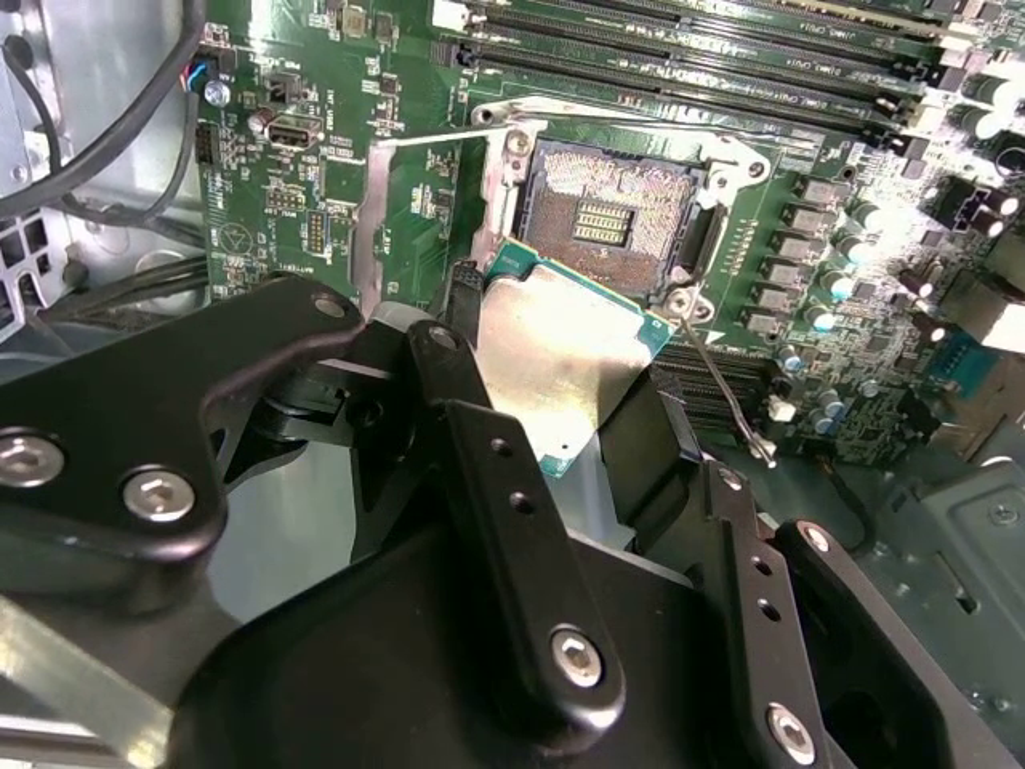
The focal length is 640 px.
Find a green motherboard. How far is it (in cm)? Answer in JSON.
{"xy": [873, 112], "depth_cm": 20.4}
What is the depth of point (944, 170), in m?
0.217
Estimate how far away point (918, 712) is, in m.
0.085
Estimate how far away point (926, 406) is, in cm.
25.6
